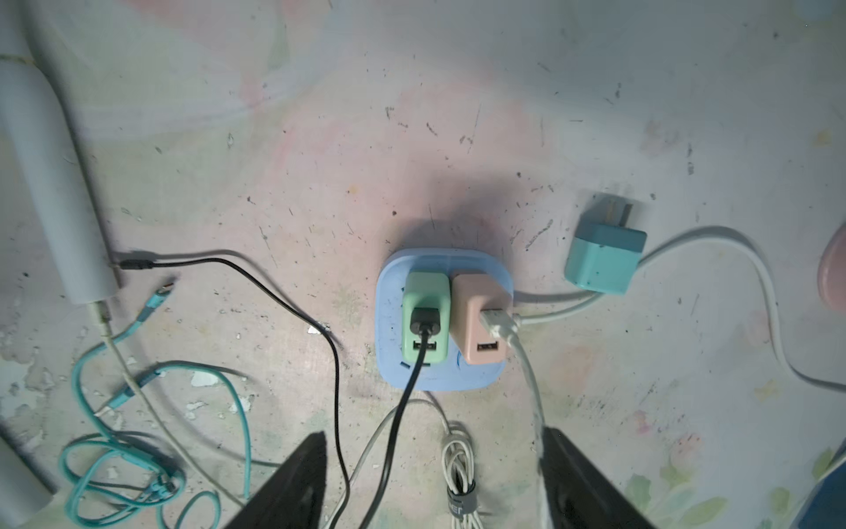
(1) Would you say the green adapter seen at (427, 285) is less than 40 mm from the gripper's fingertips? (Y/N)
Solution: N
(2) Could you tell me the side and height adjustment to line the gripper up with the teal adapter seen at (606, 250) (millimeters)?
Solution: 125 mm to the right, 8 mm up
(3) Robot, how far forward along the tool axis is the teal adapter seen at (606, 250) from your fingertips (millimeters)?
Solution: 134 mm
